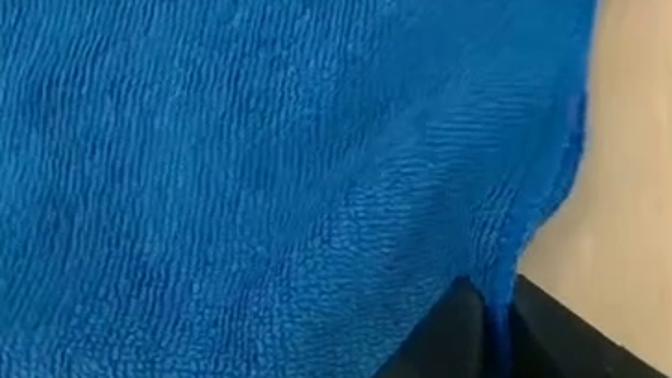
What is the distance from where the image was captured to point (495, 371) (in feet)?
0.300

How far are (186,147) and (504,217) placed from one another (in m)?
0.070

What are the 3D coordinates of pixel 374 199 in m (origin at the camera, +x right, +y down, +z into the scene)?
(0.008, 0.002, 0.125)

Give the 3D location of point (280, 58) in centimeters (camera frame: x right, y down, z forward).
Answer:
(-1.2, -2.9, 13.8)

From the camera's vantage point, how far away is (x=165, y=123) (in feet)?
0.457

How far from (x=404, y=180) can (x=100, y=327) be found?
0.225ft

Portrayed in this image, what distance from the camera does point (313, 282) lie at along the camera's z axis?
12.4 centimetres

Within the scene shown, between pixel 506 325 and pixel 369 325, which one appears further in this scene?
pixel 369 325

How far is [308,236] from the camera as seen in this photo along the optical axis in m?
0.127

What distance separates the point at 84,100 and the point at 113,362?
57mm

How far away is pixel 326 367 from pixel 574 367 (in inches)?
2.47

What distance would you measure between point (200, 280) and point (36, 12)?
76 millimetres

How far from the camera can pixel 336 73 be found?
135mm

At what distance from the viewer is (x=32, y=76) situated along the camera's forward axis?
0.480 ft

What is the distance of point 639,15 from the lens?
0.141m

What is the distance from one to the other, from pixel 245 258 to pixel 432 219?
0.130 ft

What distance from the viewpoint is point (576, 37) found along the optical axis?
5.07 inches

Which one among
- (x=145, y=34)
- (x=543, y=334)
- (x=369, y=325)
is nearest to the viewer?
(x=543, y=334)

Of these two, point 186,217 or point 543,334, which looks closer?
point 543,334

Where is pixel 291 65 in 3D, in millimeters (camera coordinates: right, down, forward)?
(-9, -27, 137)

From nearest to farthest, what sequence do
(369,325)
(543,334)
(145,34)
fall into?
1. (543,334)
2. (369,325)
3. (145,34)

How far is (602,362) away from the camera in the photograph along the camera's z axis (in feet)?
0.217

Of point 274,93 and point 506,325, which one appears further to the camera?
point 274,93
